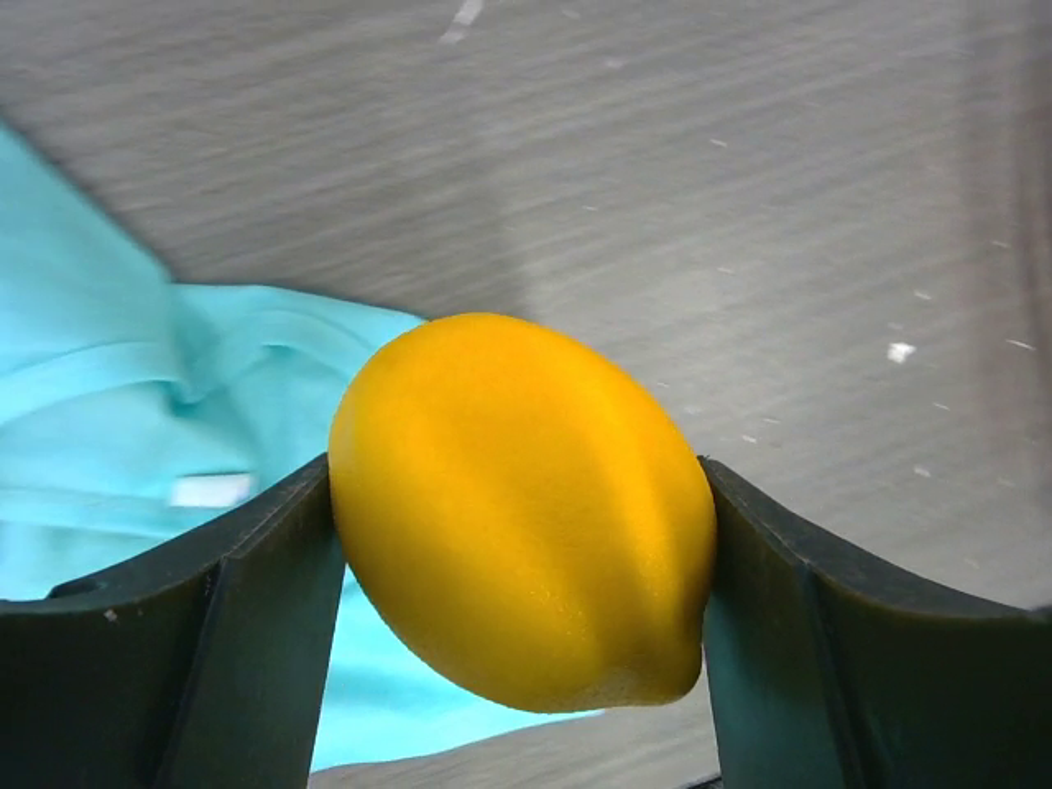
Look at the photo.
**Question:** For a two-finger grasp, how wide is the yellow lemon?
**Answer:** Roughly 6.8 cm

**Question:** How far does the camera sit from the yellow lemon?
**Answer:** Roughly 10.0 cm

